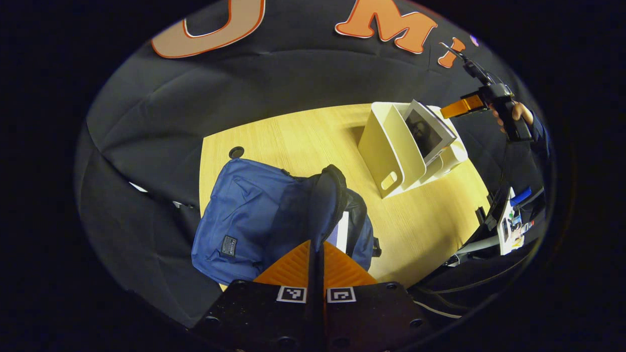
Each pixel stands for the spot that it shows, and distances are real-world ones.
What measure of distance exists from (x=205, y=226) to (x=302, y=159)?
1.171 ft

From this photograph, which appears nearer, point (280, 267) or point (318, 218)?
point (280, 267)

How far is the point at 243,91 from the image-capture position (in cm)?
39.7

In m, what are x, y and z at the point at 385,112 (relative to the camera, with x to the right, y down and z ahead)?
(0.225, -0.225, 0.426)

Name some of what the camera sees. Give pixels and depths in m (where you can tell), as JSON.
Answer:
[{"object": "book", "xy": [340, 231]}, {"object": "blue schoolbag", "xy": [253, 212], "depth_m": 0.305}, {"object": "white bookshelf", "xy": [388, 152], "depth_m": 0.365}, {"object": "wooden table", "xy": [294, 137], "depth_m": 0.555}]

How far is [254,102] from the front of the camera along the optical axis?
18.29 inches

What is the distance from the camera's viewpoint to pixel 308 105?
0.579 meters

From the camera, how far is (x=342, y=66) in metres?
0.395

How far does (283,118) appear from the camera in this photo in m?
0.599

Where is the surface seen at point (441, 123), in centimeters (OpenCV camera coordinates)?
(32.0, -15.2, 28.6)

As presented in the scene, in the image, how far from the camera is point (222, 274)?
215 mm

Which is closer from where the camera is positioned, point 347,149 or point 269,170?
point 269,170

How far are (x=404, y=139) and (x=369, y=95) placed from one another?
0.333 metres

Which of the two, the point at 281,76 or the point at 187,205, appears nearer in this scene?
the point at 281,76

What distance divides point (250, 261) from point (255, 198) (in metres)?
0.149

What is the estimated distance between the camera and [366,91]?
55.5cm

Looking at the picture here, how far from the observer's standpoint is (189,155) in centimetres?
51.6

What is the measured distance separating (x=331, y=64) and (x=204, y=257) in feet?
2.146
